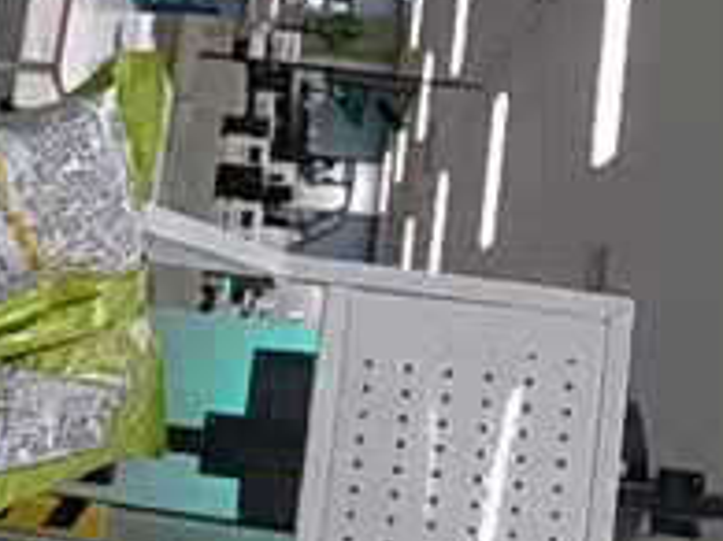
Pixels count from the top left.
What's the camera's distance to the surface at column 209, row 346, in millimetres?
The surface at column 209, row 346 sits about 2235 mm away.

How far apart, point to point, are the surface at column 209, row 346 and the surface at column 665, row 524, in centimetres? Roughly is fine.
Just about 124 cm.

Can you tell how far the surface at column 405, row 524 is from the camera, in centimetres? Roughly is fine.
About 51 cm.

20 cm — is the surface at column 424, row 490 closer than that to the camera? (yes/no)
no

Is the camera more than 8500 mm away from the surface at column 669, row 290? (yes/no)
no

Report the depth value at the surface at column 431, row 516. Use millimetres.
515 mm, roughly.

